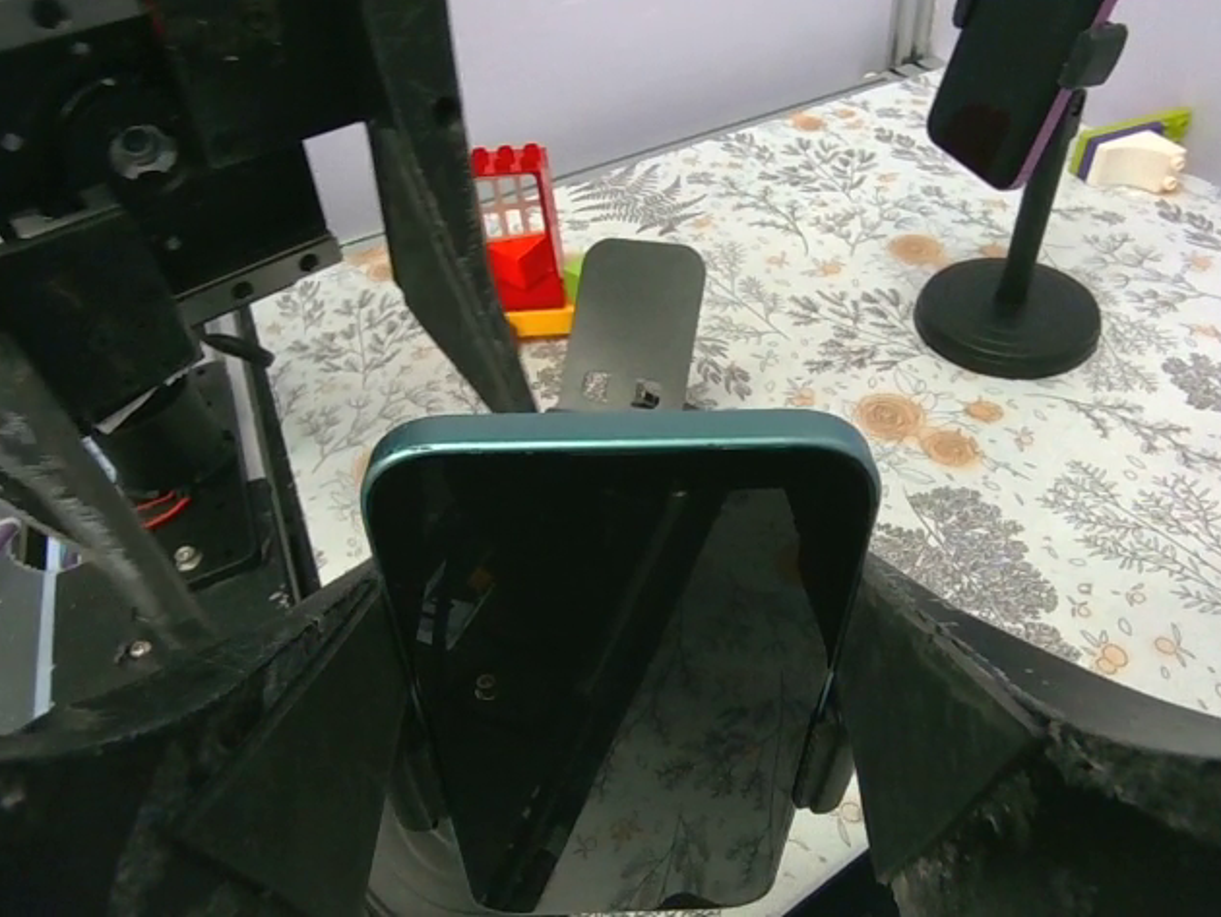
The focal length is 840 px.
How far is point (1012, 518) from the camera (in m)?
0.44
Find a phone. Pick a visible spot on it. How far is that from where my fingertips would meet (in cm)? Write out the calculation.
Where the fingertips would meet: pixel (621, 564), depth ≈ 14.9 cm
Phone: pixel (621, 549), depth ≈ 11.4 cm
Ahead = object depth - fingertip depth = 11.4 - 14.9 = -3.5 cm
Right of the fingertips ≈ 0.0 cm
Down from the fingertips ≈ -0.6 cm
Straight-line distance = √(ahead² + right² + down²) = √((-3.5)² + 0.0² + (-0.6)²) = 3.6 cm
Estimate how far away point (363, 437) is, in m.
0.53
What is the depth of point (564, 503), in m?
0.11
